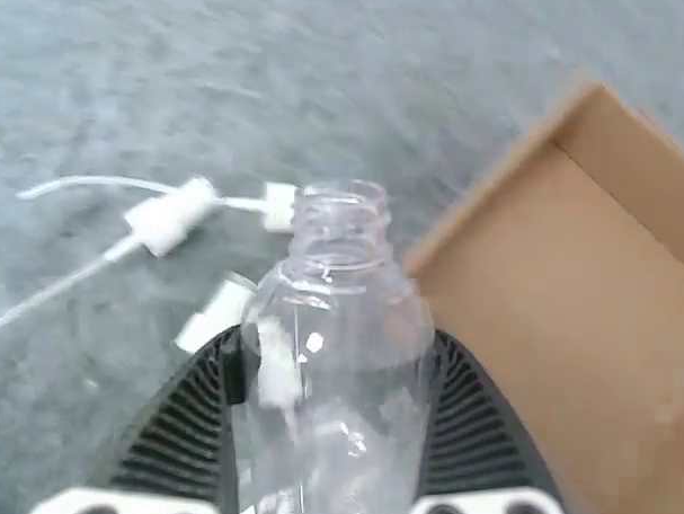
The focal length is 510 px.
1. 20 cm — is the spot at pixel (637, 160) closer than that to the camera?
no
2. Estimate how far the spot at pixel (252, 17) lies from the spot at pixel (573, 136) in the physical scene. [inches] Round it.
8 in
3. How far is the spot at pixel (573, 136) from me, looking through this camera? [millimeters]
291 mm
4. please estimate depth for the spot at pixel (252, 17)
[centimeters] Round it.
33 cm
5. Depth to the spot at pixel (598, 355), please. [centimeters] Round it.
27 cm
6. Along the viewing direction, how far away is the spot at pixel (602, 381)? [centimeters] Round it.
26 cm
